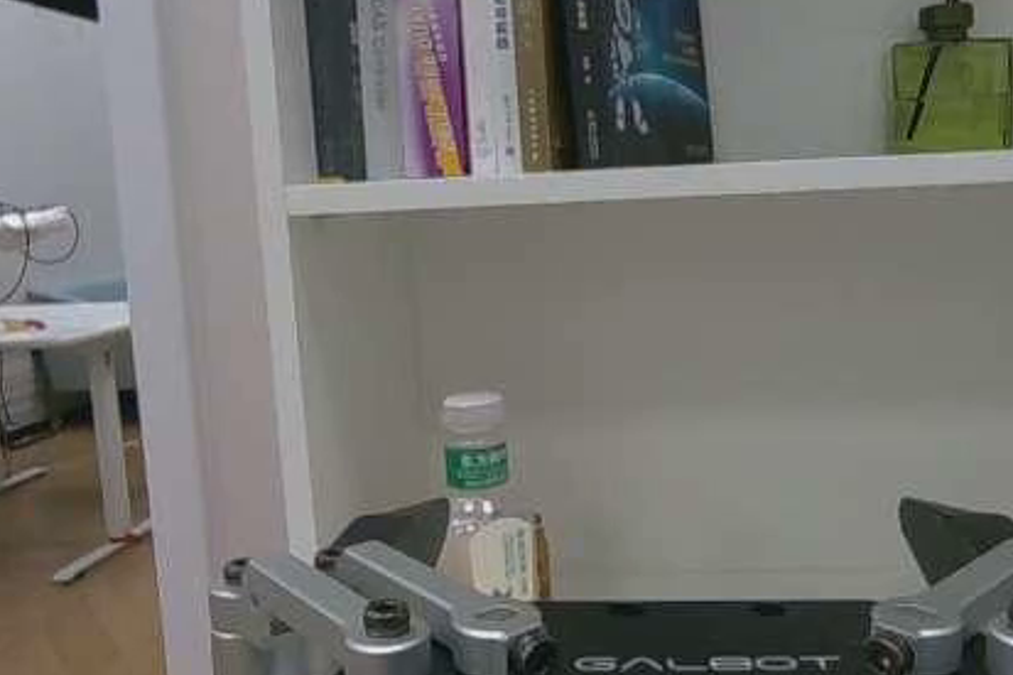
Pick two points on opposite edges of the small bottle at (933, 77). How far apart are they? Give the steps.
Physical size ≈ 9.1 cm
Edge pixels: (891, 77), (1011, 77)
Size in pixels = 1011 - 891 = 120 px
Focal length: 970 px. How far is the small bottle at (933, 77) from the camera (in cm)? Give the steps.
Distance = focal length × physical size / size in pixels = 970 × 9.1 / 120 = 73.6 cm
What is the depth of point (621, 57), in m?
0.641
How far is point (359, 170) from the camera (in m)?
0.657
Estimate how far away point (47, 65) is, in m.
5.142
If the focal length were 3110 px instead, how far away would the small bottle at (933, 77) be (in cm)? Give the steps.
Distance = focal length × physical size / size in pixels = 3110 × 9.1 / 120 = 235.8 cm
